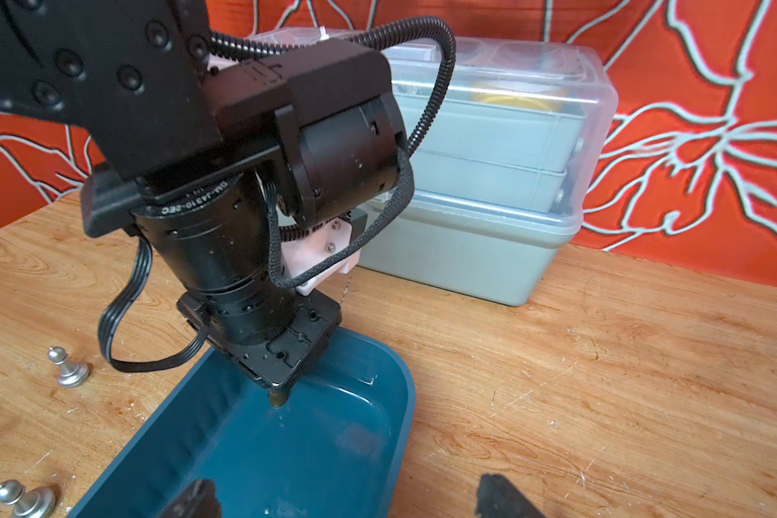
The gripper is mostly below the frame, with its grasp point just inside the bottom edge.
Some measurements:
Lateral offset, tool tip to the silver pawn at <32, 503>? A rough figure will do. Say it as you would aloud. left by twenty-three centimetres
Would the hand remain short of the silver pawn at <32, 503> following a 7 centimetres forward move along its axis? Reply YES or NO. YES
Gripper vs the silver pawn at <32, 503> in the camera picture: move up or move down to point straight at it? down
